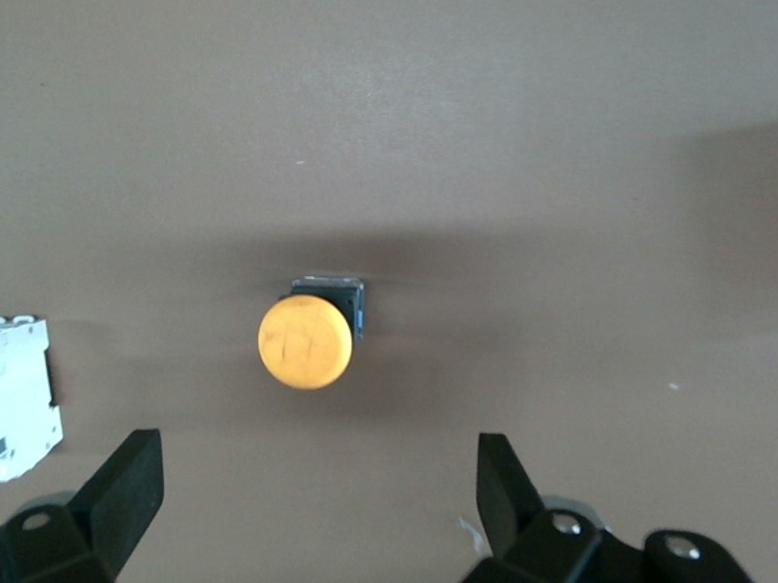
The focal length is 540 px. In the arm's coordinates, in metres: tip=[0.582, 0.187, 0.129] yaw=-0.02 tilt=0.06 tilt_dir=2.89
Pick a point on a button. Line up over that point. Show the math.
Button: pixel (304, 343)
Going straight down, the gripper lands at: (341, 381)
Error right in the image ≈ -0.014 m
Error up in the image ≈ 0.017 m
Image right, in the arm's axes = (cos(yaw), sin(yaw)) = (cos(-0.02), sin(-0.02)) = (1.000, -0.020)
Image up, in the arm's axes = (-sin(yaw), cos(yaw)) = (0.020, 1.000)
Move = error right × image right + error up × image up = -0.014 × (1.000, -0.020) + 0.017 × (0.020, 1.000) = (-0.014, 0.017) m
Target = tip + move = (0.582, 0.187) + (-0.014, 0.017) = (0.568, 0.204) m
Length of the move = √((-0.014)² + 0.017²) = 0.022 m
Lined up already (within 0.02 m)? 0.022 ≥ 0.02, so no
